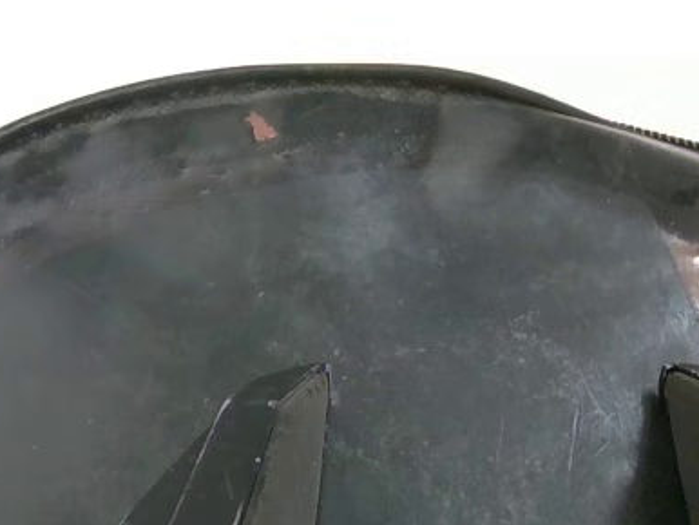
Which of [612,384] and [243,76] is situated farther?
[243,76]

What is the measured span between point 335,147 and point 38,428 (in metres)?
0.072

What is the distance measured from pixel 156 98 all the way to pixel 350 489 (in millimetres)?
88

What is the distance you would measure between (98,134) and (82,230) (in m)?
0.020

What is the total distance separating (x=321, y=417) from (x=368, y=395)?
12 mm

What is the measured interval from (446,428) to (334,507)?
2.0cm

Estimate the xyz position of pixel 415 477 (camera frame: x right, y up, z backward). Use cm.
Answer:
(1.0, -3.1, -10.2)

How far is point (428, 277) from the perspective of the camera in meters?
0.123

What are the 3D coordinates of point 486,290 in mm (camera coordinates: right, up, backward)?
(23, -5, -120)

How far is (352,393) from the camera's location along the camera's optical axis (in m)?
0.112

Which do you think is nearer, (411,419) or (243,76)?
(411,419)

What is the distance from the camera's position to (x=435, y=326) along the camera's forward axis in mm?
117

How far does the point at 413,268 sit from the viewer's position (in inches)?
4.92

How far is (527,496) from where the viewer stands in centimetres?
9.7

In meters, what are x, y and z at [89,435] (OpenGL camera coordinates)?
(-0.040, -0.027, -0.113)

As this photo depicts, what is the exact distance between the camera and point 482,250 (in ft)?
0.411

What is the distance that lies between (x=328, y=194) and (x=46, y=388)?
0.192 ft

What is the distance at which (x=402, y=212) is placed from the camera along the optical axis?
0.435ft

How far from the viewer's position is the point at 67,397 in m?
0.118

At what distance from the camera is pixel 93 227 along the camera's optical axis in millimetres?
138
